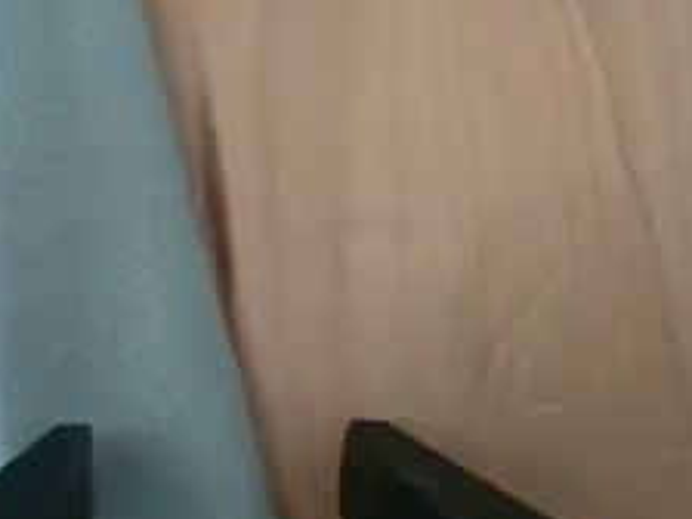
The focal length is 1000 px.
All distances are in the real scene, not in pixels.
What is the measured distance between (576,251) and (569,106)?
14mm

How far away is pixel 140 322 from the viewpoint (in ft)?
0.358

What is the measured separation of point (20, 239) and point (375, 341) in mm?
41

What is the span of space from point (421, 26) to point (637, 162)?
1.00 inches

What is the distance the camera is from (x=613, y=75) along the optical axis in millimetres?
107

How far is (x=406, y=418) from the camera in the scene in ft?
0.355

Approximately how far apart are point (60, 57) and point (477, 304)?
53mm

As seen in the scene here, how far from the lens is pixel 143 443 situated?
0.354 feet

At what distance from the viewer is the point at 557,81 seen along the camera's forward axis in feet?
0.353

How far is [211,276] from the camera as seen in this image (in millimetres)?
110

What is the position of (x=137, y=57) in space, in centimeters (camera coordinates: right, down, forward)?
(-2.3, -2.3, 11.1)

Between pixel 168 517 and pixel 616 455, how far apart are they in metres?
0.046

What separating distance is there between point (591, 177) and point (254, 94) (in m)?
0.036

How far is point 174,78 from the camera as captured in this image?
0.371 feet

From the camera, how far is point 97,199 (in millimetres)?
110

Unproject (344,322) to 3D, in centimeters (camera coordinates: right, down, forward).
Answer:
(-0.1, 0.7, 11.0)

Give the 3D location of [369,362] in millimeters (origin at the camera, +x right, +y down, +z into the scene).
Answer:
(2, 11, 109)

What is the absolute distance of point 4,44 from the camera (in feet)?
0.363
